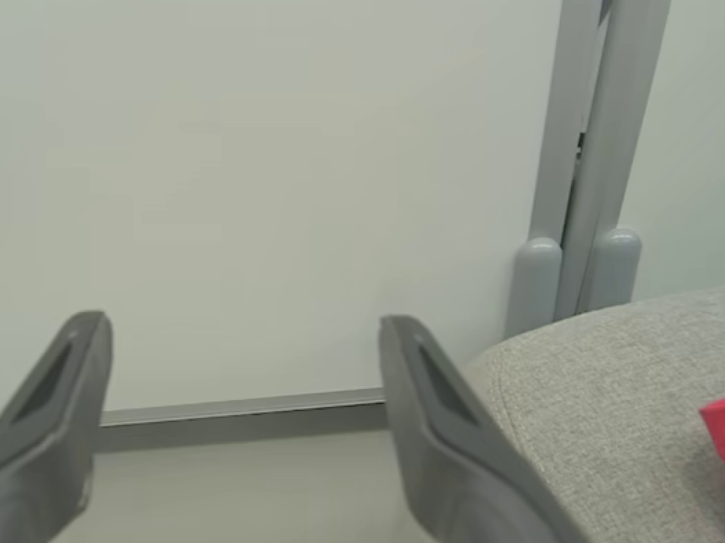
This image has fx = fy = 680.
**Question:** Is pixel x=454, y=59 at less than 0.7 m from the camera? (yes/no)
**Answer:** yes

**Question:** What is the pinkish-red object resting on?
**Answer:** It appears to be resting on the light greyish-beige fabric surface.

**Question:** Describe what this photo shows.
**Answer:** Two grey gripper fingers reach in from the bottom of the view, facing large, plain white panels with grey frames. At the lower right is a rounded surface covered in light greyish-beige fabric, with part of a bright pinkish-red object at the edge of the photo.

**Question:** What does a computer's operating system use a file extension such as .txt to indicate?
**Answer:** The type of file

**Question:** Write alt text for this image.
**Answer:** A robot gripper's view of white framed panels beside a rounded, fabric-covered surface.

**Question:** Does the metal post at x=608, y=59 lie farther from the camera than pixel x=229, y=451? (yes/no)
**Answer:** no

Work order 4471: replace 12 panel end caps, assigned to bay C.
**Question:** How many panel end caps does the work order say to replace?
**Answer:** The work order says to replace 12 panel end caps.

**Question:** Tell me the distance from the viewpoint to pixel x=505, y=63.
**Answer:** In camera coordinates, pixel x=505, y=63 has a depth of 0.536 m.

